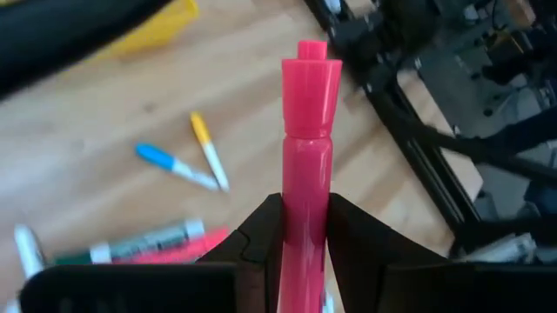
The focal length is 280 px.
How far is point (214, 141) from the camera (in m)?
0.323
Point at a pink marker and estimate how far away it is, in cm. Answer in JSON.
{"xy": [310, 72], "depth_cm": 8.3}
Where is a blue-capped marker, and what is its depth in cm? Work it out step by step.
Position in the image: (150, 152)
Edge pixels: (137, 147), (219, 187)
Size in the image = sqrt((219 - 137)**2 + (187 - 147)**2) = 91 px
True size ~ 9.1 cm
Distance from the camera = focal length * true size / size in the image = 280 * 9.1 / 91 = 28.0 cm
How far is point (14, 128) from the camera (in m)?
0.235
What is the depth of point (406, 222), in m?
0.444
